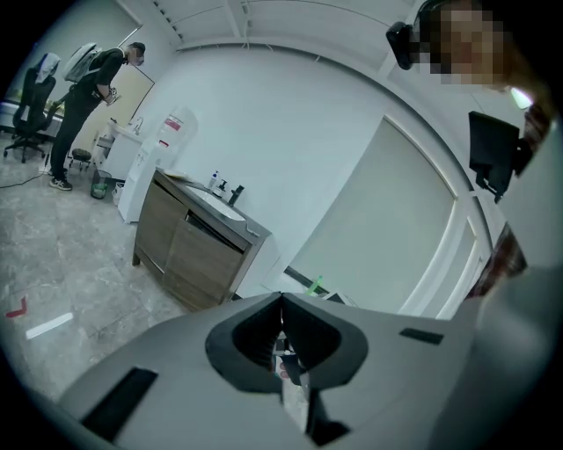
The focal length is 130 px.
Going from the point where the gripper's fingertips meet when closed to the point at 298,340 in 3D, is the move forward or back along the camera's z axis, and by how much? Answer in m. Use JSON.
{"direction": "back", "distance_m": 0.026}

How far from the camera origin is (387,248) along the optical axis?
3.755 feet

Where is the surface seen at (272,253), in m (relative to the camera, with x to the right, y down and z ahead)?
(-0.061, 0.227, 1.080)

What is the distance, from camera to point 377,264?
1.163 metres

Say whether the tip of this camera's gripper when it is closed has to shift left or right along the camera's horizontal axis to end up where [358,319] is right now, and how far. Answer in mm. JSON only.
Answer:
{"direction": "right", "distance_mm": 37}

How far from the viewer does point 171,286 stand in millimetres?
621

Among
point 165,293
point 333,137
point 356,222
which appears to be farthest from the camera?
point 356,222

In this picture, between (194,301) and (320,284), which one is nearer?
(194,301)

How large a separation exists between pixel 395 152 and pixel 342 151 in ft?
2.516

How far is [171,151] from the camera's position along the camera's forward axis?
1.051 meters

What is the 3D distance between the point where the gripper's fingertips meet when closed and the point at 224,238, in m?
0.565

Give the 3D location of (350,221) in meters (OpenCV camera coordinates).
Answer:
(0.674, -0.049, 1.174)

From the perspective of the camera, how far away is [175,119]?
88.2 centimetres

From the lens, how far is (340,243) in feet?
3.916

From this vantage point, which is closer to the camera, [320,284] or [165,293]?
[165,293]

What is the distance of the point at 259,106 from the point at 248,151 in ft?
1.673

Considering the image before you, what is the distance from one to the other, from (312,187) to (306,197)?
9.4cm

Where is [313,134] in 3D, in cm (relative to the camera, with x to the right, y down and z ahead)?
(29.2, -79.5, 98.9)

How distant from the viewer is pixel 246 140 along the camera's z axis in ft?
3.432

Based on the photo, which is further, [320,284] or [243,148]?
[320,284]

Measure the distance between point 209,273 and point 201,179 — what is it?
93.0cm

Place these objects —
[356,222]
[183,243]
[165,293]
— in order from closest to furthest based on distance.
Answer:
[183,243]
[165,293]
[356,222]

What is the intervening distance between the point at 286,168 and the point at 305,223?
478 millimetres

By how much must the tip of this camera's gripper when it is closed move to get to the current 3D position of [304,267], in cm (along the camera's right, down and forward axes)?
(23.5, 34.9, 113.1)

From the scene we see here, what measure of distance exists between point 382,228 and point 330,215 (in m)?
0.570

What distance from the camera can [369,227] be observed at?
1155 mm

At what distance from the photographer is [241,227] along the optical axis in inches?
27.20
